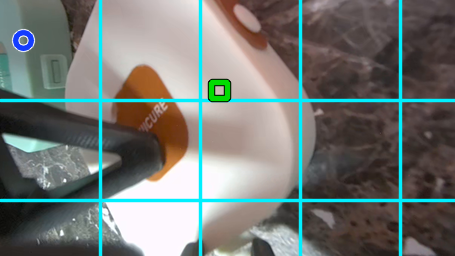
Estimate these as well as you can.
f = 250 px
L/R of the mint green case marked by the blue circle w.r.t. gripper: Left
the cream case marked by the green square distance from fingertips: 6 cm
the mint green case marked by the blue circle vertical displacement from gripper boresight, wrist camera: Up 5 cm
